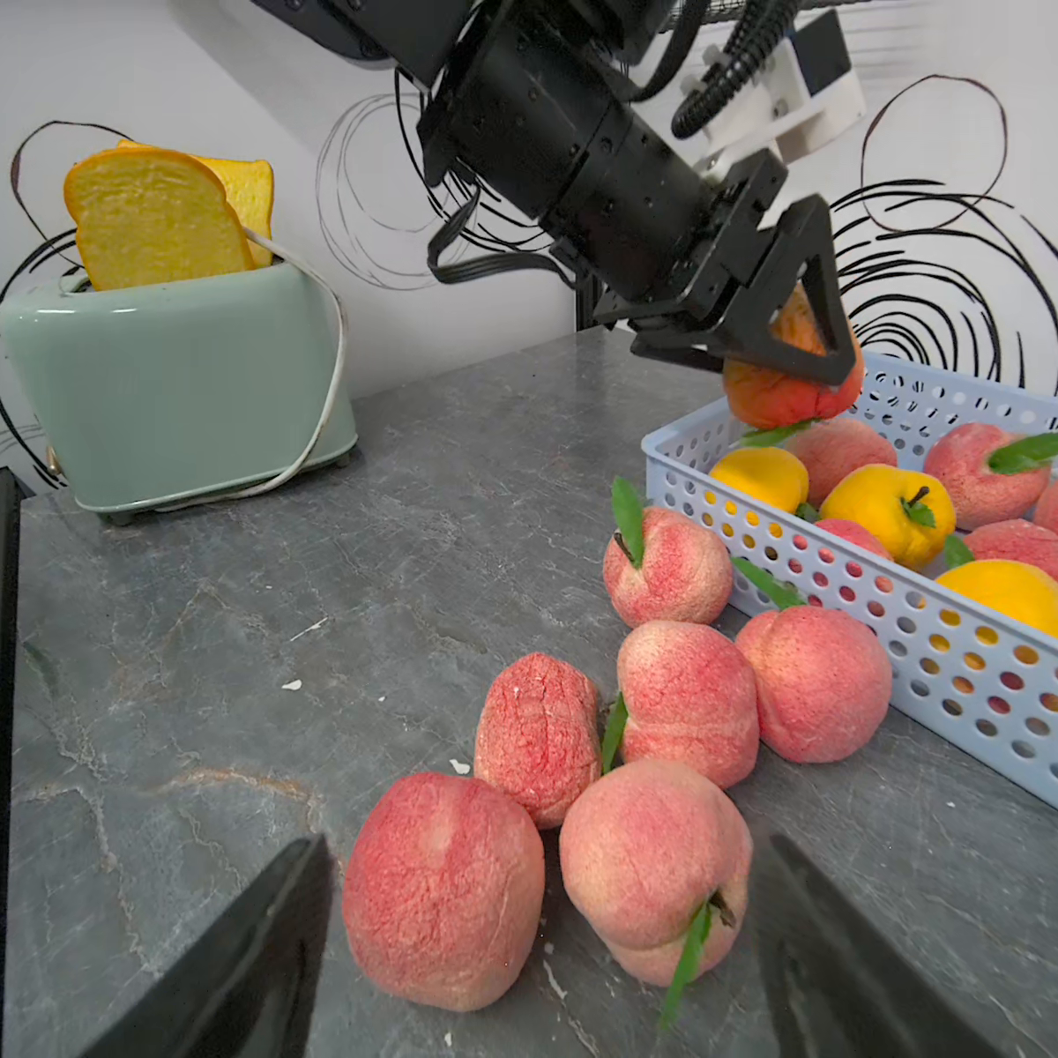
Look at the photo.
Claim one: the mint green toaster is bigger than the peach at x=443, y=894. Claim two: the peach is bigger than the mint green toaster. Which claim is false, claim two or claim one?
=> claim two
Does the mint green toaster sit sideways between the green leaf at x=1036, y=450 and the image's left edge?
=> yes
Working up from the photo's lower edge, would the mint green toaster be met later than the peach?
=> yes
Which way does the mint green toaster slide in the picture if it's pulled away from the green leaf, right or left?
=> left
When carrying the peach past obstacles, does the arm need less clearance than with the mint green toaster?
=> yes
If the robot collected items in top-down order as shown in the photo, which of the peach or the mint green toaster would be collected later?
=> the peach
